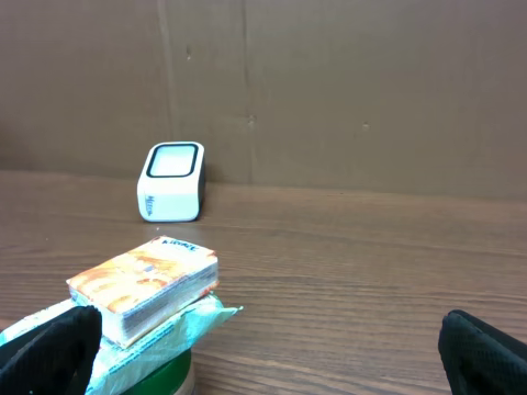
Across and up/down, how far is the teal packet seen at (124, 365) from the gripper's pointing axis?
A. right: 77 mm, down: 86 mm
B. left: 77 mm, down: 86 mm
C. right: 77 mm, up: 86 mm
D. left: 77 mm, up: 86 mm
B
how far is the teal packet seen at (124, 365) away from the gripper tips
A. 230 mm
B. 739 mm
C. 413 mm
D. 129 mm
D
